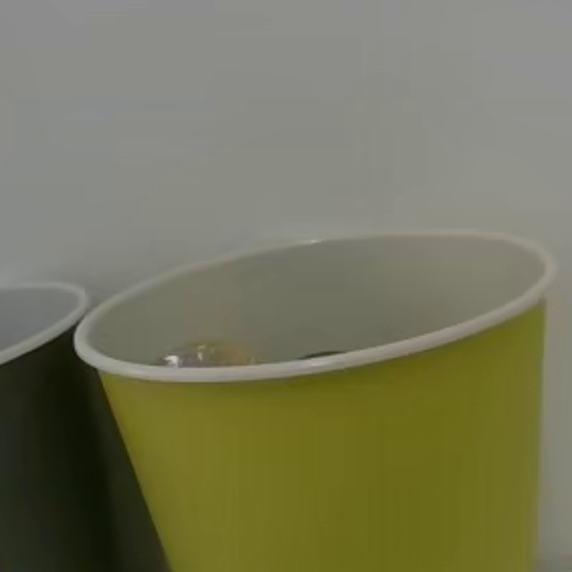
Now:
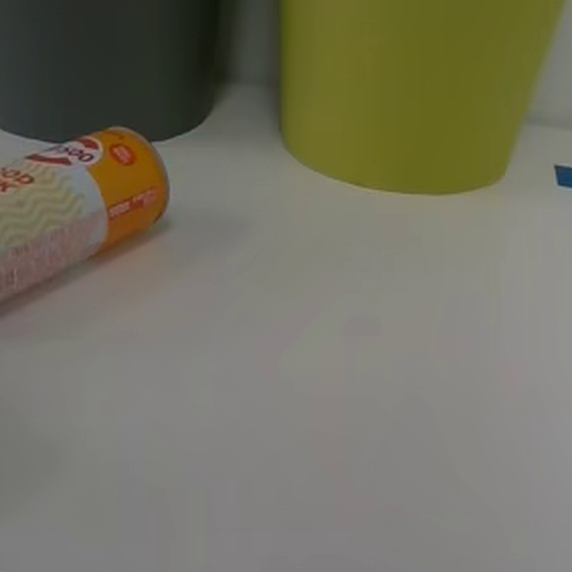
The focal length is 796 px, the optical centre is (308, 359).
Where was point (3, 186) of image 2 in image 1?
out of view
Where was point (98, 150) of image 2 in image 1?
out of view
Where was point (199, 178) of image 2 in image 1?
out of view
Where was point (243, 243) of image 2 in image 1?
out of view
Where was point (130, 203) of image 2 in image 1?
out of view
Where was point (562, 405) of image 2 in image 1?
out of view
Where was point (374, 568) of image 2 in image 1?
out of view
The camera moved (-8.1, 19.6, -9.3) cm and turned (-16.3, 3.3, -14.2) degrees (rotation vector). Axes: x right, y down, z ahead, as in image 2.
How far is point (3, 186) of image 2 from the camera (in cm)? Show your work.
In image 1: out of view, so can't triangulate
Depth by eye ~ 33.3 cm
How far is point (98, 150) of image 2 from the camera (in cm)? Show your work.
In image 1: out of view, so can't triangulate
Depth by eye ~ 37.1 cm
